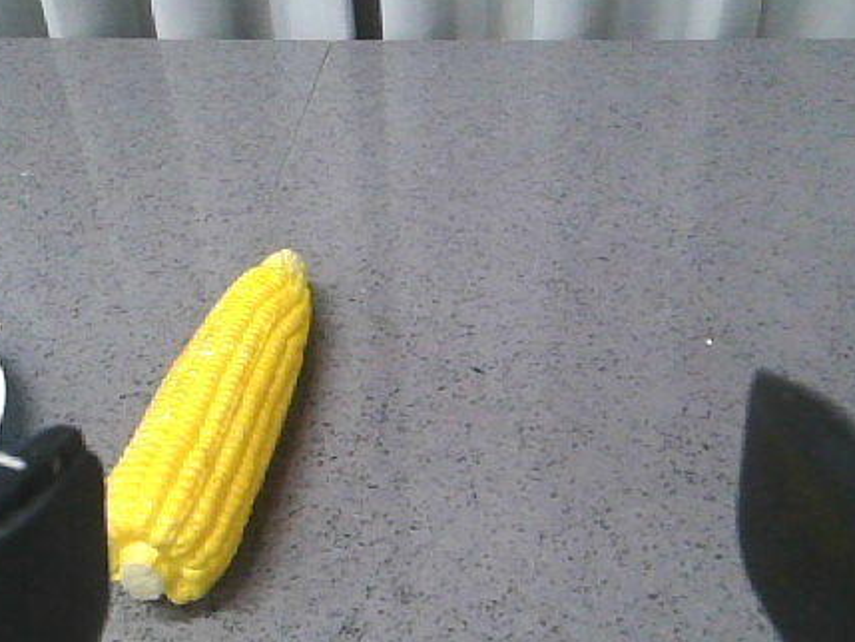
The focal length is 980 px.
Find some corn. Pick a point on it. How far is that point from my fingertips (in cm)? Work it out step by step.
Where the fingertips would meet: pixel (435, 489), depth ≈ 11.7 cm
Corn: pixel (184, 483), depth ≈ 33.2 cm
Ahead = object depth − fingertip depth = 33.2 − 11.7 = 21.5 cm
Right of the fingertips ≈ -7.9 cm
Down from the fingertips ≈ 5.7 cm
Distance = √(ahead² + right² + down²) = √(21.5² + (-7.9)² + 5.7²) = 23.6 cm
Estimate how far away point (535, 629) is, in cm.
33.4
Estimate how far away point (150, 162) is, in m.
0.607
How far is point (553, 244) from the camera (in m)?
0.520
